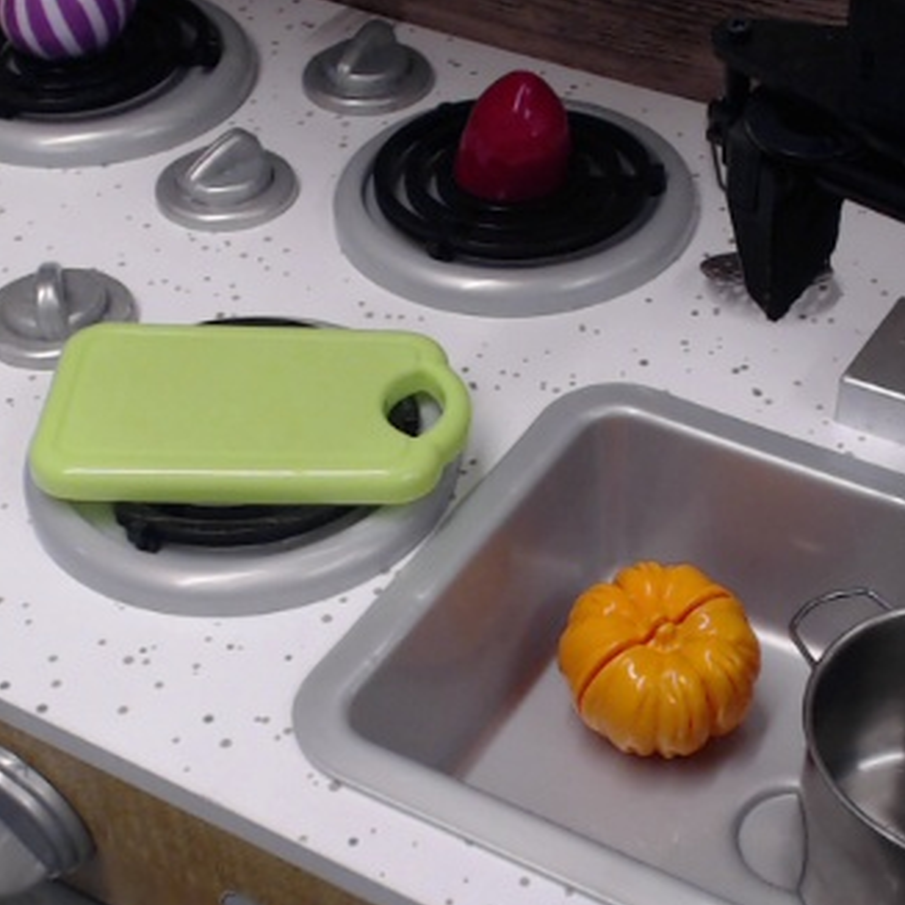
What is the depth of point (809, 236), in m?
0.400
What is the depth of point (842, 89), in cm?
34.6
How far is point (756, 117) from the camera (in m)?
0.372
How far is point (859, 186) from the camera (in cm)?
37.0
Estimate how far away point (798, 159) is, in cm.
37.4
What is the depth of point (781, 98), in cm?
37.0
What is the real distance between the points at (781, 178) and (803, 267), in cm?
3.8
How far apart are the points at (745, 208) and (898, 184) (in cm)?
3.7
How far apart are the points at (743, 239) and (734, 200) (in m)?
0.011
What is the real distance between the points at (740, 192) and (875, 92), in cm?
4.8
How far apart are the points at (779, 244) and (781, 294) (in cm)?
1.8
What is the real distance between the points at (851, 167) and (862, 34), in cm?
4.0
